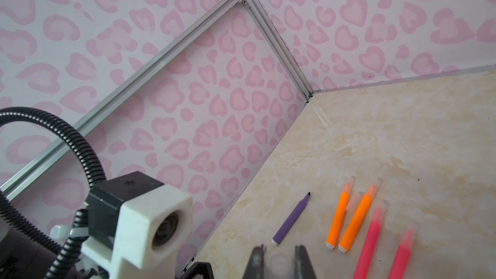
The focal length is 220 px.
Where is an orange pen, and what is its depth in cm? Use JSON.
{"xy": [333, 236], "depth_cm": 36.5}
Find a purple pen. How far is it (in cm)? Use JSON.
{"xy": [296, 212], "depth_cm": 45.2}
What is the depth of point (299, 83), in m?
0.825
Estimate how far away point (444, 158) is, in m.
0.351
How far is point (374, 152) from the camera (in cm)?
44.5
